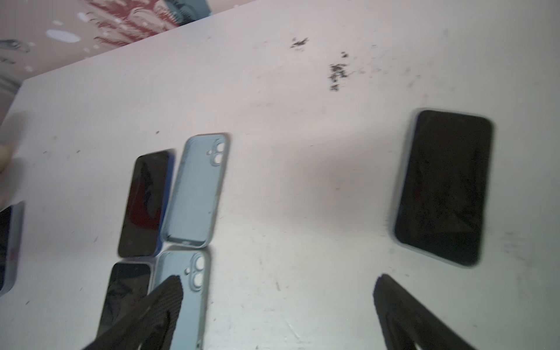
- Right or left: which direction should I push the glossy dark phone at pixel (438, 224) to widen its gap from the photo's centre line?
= right
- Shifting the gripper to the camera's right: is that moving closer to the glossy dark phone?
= yes
